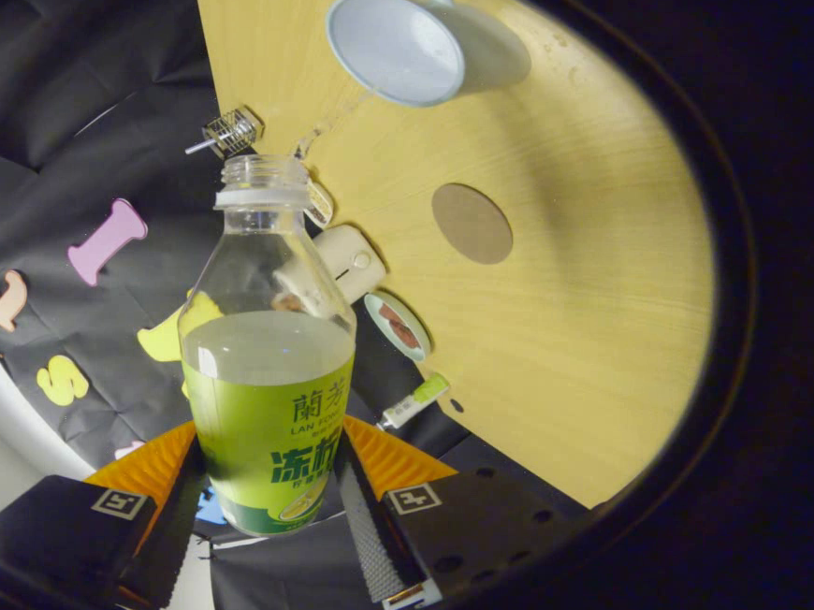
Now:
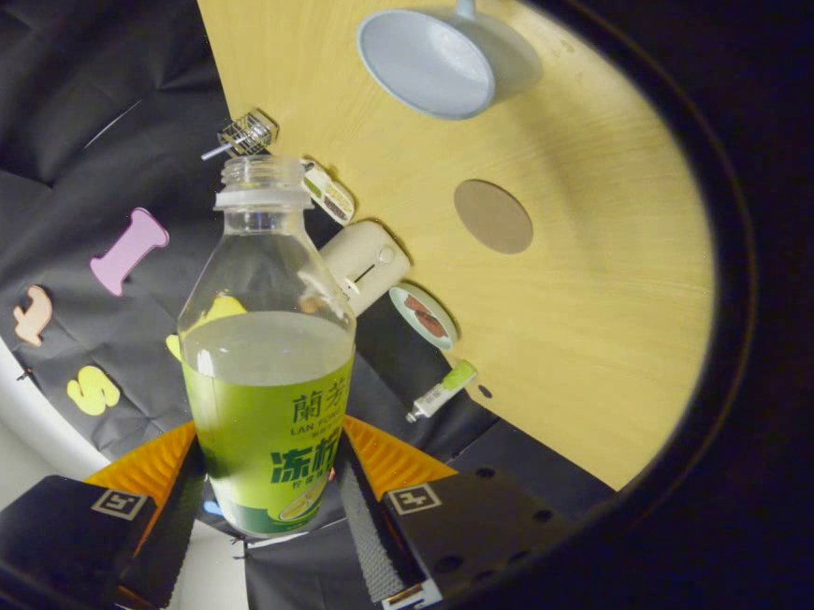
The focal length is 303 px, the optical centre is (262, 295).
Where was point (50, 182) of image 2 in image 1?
[38, 168]
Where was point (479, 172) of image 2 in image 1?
[459, 176]
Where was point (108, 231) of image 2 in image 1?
[88, 220]
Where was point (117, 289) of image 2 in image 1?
[92, 279]
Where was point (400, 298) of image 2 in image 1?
[375, 306]
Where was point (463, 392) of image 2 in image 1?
[434, 405]
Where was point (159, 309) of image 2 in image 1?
[132, 301]
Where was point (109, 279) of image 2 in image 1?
[84, 268]
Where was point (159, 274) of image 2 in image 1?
[135, 266]
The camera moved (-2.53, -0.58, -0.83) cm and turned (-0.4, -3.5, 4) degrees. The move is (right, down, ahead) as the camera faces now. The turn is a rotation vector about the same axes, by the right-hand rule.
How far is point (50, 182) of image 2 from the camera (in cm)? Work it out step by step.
Match in image 1: (38, 168)
Lens distortion: too large to triangulate
Estimated depth ≈ 76.5 cm
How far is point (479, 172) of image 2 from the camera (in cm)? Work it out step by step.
Match in image 1: (459, 176)
Lens distortion: too large to triangulate
Estimated depth ≈ 22.8 cm
